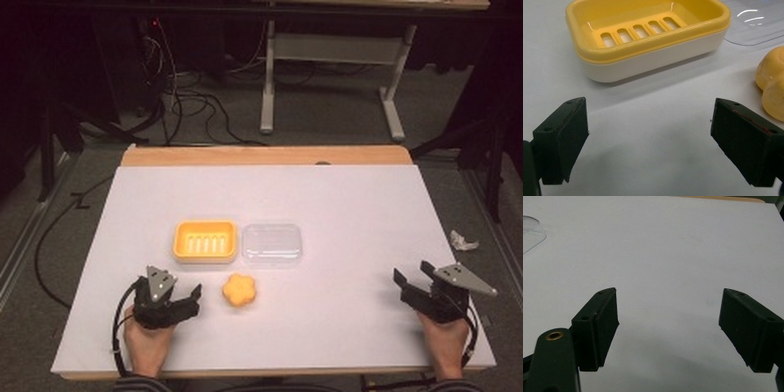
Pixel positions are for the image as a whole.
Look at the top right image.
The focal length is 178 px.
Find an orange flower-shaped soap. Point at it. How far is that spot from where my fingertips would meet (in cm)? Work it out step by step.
Where the fingertips would meet: at (647, 110), depth ≈ 11.4 cm
Orange flower-shaped soap: at (783, 86), depth ≈ 10.5 cm
Ahead = object depth - fingertip depth = 10.5 - 11.4 = -0.9 cm
Right of the fingertips ≈ 8.0 cm
Down from the fingertips ≈ -1.5 cm
Straight-line distance = √(ahead² + right² + down²) = √((-0.9)² + 8.0² + (-1.5)²) = 8.2 cm
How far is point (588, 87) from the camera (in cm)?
14.8
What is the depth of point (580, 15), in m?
0.168
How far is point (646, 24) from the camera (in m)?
0.185
